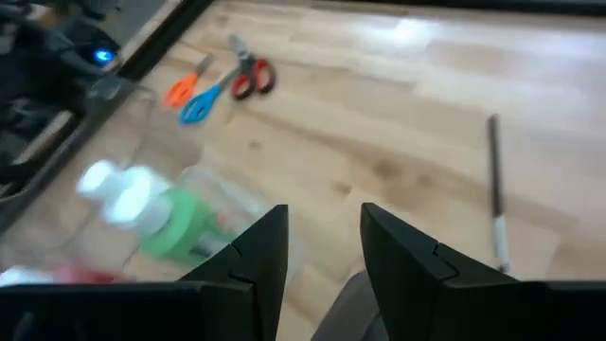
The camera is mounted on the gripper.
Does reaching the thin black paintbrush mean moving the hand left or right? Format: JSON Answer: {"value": "right"}
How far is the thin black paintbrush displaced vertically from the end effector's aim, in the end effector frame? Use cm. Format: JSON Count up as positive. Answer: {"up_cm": -8.2}
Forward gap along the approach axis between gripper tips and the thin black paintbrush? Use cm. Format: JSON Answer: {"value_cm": 12.5}
